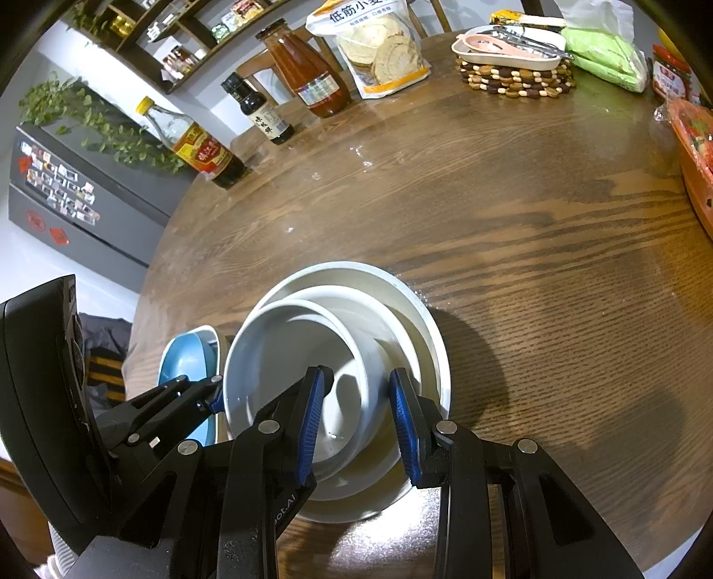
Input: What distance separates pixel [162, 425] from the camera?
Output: The depth is 0.102 metres.
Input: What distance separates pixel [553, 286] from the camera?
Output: The depth is 0.140 metres.
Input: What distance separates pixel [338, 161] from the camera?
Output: The depth is 0.291 metres.
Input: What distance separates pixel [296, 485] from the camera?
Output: The depth is 0.067 metres.
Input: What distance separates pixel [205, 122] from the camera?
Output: The depth is 1.043 metres.
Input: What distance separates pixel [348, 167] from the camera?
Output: The depth is 0.276 metres.
